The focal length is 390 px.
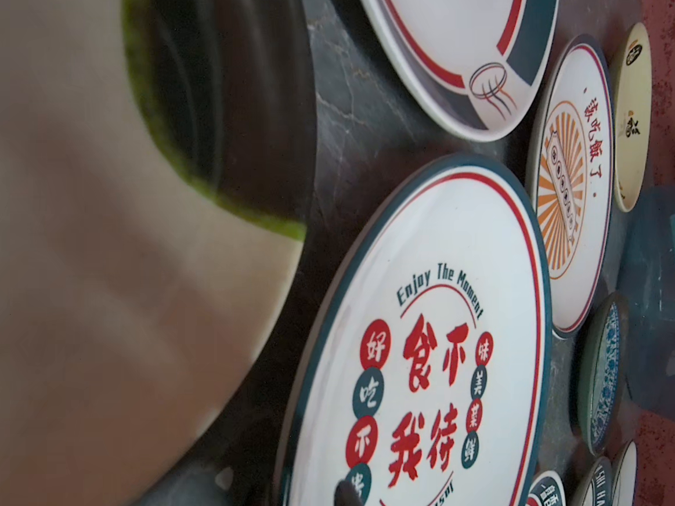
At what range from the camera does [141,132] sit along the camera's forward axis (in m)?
0.08

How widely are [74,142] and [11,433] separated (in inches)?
2.03

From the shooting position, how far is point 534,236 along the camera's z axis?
8.21 inches

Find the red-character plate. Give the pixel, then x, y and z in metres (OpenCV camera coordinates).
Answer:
(413, 394), at (0.031, 0.056, 0.163)

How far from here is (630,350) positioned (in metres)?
0.52

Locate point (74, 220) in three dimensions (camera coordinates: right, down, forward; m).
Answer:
(-0.053, -0.006, 0.074)

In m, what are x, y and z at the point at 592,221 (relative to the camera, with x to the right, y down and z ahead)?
(0.209, -0.023, 0.347)

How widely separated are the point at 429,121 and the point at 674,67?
1.790 ft

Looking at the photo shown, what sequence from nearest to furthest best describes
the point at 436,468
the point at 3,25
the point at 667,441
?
the point at 3,25 < the point at 436,468 < the point at 667,441

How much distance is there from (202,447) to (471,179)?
12.8cm

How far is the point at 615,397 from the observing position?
44.9cm

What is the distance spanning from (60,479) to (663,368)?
631mm

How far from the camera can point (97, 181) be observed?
0.252 ft

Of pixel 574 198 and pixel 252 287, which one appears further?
pixel 574 198

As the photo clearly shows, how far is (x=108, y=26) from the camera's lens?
7.5 centimetres

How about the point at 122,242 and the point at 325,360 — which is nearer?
the point at 122,242

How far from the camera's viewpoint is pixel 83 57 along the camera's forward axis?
74mm

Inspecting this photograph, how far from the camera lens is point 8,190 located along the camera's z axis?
0.217 feet
